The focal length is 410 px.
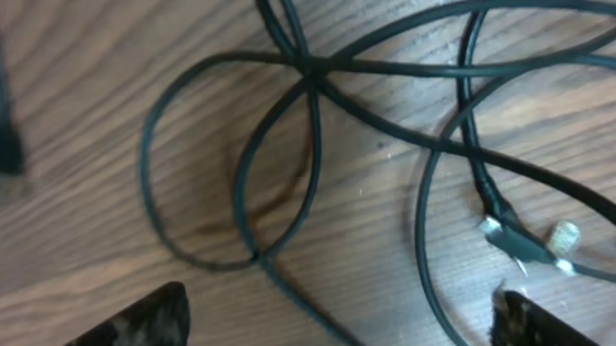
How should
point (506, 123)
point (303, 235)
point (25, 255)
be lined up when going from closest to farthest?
point (506, 123), point (303, 235), point (25, 255)

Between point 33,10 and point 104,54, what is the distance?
33 millimetres

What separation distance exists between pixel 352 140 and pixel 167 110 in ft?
0.260

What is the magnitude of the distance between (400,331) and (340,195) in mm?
73

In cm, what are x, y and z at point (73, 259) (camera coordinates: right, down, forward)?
(-10.9, 4.0, 20.4)

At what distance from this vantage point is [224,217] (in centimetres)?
18.8

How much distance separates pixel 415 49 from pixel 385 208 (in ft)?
0.222

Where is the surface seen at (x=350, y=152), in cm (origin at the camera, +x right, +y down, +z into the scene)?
(1.8, -0.9, 17.2)

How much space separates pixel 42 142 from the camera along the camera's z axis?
0.190 meters

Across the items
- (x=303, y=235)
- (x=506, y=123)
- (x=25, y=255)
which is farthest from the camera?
(x=25, y=255)

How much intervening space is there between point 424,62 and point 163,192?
0.125m

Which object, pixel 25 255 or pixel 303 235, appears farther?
pixel 25 255

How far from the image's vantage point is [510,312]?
8.3 cm

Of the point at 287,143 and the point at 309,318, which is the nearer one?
the point at 287,143

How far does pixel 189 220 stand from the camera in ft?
0.624

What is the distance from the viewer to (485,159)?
0.163 m

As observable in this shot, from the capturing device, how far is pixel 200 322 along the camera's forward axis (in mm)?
204

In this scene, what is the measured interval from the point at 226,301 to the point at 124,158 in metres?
0.080

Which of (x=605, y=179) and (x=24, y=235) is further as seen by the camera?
(x=24, y=235)

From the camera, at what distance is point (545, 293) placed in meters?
0.177

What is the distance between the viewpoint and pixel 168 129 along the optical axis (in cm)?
18.0

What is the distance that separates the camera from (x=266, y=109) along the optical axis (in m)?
0.172

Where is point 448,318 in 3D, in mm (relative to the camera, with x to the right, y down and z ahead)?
(66, 68, 186)
